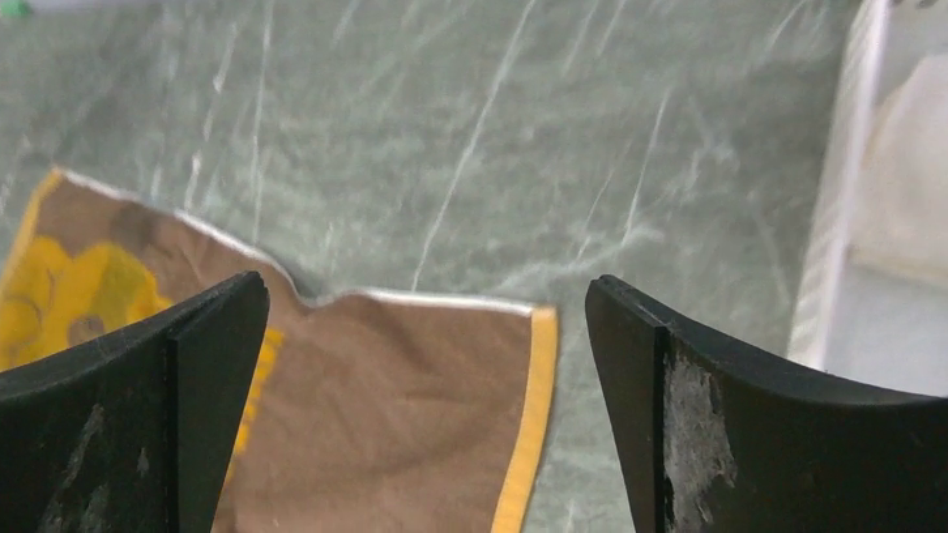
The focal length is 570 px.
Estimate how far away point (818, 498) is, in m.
0.058
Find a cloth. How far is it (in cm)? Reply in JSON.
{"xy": [923, 190], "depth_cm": 24.8}
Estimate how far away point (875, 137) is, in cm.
26.1
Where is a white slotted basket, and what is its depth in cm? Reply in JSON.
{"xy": [923, 11], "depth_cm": 30.5}
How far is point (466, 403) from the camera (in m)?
0.345
